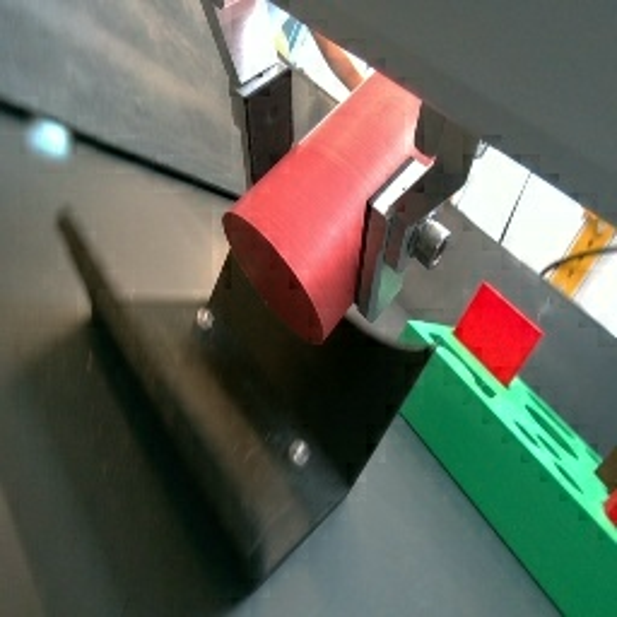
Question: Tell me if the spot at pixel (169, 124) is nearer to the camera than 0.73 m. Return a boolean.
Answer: True

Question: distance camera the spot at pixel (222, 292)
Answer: 0.230 m

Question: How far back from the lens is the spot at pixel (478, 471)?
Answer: 0.271 m

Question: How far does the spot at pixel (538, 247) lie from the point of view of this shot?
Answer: 1.098 m

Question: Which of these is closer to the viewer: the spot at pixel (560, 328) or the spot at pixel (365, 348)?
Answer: The spot at pixel (365, 348)

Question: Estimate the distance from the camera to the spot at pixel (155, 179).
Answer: 0.345 m

